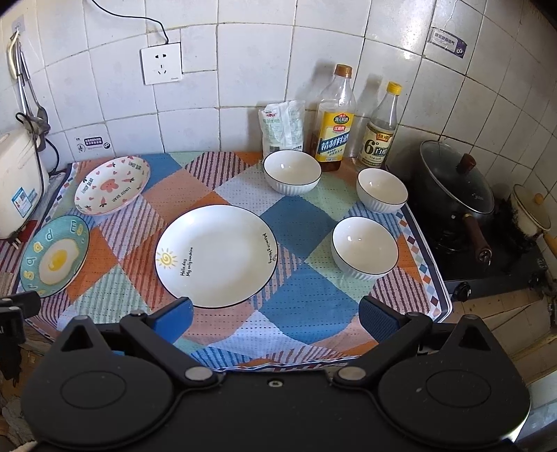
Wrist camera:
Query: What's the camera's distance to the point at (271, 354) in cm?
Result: 38.8 cm
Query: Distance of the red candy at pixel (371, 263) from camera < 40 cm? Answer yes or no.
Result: not in frame
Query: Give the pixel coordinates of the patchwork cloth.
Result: (299, 216)
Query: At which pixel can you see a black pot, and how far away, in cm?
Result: (456, 184), 52.4 cm
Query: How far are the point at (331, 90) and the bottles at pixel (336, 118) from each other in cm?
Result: 6.7 cm
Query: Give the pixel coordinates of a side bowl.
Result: (382, 190)
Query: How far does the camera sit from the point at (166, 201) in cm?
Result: 50.2 cm
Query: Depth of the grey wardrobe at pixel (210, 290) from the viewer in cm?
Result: no grey wardrobe in this image
